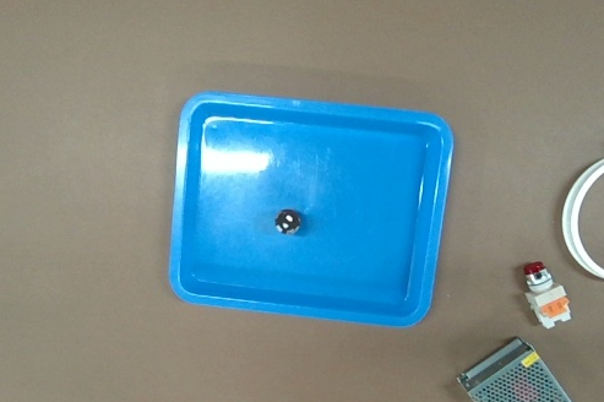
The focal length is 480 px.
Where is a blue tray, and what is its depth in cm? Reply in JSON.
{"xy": [308, 309], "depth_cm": 60.4}
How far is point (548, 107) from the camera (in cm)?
58.3
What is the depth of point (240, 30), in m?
0.584
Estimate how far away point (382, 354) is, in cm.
63.5
